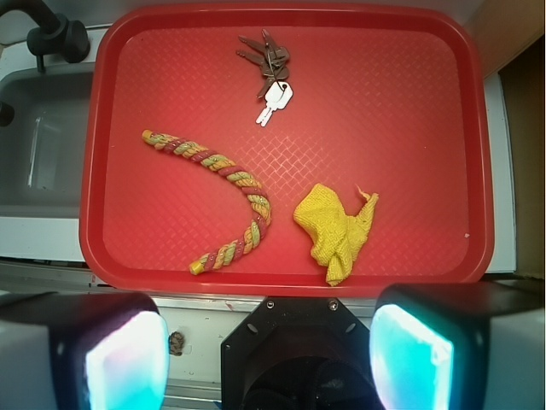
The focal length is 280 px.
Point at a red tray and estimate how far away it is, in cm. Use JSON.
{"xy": [409, 110], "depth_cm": 29.3}
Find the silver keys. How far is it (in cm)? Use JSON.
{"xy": [269, 68], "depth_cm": 29.9}
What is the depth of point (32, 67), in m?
0.329
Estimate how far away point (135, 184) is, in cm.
29.3
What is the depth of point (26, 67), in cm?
33.0
